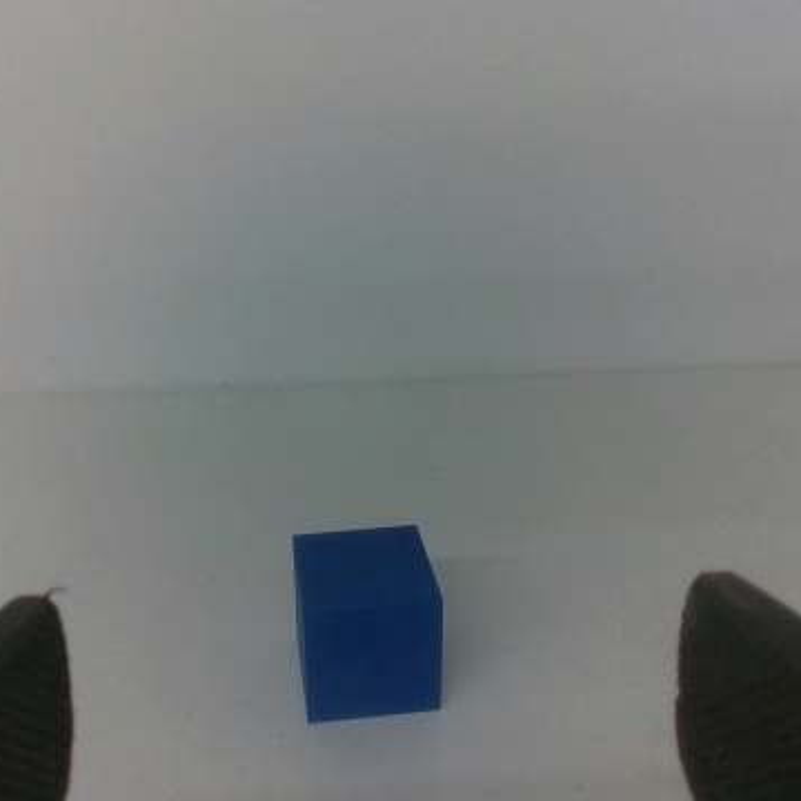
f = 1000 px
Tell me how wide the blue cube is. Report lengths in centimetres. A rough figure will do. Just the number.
5
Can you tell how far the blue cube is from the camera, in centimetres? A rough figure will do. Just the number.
35
